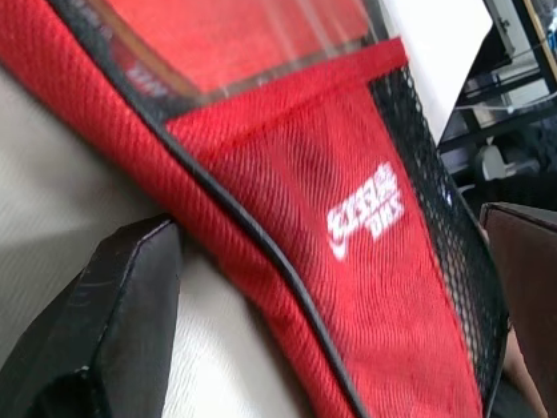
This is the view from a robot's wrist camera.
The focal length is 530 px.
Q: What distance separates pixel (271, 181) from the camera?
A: 101 millimeters.
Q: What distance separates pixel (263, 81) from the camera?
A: 118 millimeters.
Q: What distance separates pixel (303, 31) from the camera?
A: 137 millimeters.
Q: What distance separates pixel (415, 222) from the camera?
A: 155 millimeters.
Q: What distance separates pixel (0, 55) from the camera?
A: 81 millimeters.
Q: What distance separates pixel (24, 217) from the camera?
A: 86 millimeters.
